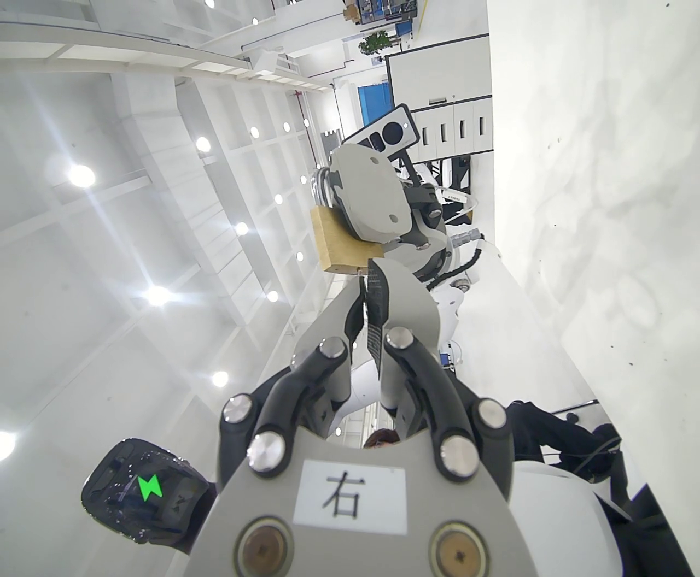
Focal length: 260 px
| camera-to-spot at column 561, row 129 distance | 0.29 metres |
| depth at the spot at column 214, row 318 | 4.31 metres |
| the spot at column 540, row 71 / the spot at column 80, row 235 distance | 3.91 metres |
